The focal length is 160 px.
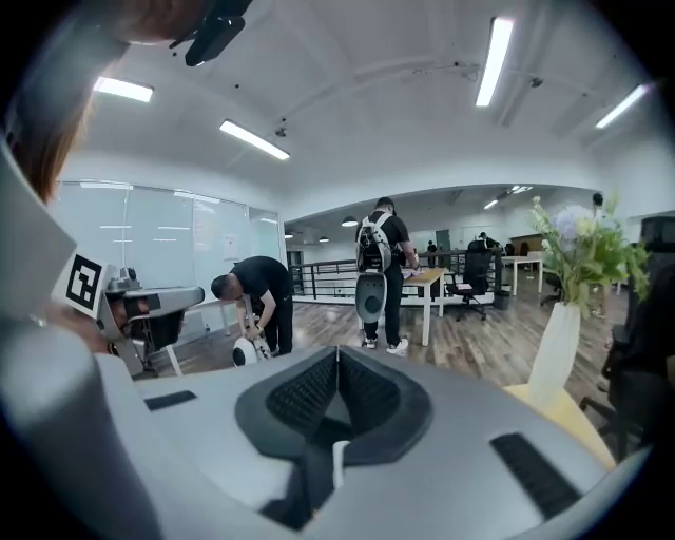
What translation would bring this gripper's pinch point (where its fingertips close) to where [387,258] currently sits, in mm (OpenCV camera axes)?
(430, -137, 1223)

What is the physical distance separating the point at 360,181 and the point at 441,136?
1.82 meters

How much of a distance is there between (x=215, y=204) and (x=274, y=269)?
2.23 m

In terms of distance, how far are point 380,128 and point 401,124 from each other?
17.19 inches

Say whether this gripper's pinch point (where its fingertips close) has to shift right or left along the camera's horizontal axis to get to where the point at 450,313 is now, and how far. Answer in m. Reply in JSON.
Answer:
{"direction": "right", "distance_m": 1.733}

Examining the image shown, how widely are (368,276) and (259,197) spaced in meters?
3.21

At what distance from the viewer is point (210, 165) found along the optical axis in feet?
7.26

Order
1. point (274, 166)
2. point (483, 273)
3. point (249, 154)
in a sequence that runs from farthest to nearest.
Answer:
point (274, 166) > point (249, 154) > point (483, 273)

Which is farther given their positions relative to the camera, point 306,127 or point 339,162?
point 339,162

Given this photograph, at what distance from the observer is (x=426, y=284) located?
1.42 metres

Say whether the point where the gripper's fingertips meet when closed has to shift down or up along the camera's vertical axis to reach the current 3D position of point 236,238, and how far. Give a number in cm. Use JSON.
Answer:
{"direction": "up", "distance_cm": 62.3}

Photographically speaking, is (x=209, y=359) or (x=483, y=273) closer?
(x=209, y=359)

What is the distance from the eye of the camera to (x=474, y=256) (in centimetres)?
199.0

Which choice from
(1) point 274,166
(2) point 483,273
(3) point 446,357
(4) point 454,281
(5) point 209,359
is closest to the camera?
(3) point 446,357

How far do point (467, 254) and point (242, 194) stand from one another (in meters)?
4.30

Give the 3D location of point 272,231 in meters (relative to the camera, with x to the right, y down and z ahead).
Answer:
(-1.551, -0.883, 3.575)

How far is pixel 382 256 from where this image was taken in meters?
1.32

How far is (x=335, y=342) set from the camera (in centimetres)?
182.5

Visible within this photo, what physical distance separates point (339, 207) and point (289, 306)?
93.07 inches

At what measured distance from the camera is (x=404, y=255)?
4.725 ft

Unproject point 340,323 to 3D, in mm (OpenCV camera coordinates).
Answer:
(31, 849, 2406)

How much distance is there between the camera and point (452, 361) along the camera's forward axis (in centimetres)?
115.4

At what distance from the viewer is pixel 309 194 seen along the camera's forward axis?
3.45m

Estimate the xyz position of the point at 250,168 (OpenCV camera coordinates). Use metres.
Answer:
(-1.951, -2.241, 2.950)

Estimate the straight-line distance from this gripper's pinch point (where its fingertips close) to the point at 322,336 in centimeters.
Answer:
208.4

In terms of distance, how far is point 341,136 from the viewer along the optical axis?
274.9 cm

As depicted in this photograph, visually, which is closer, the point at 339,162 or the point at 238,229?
the point at 238,229
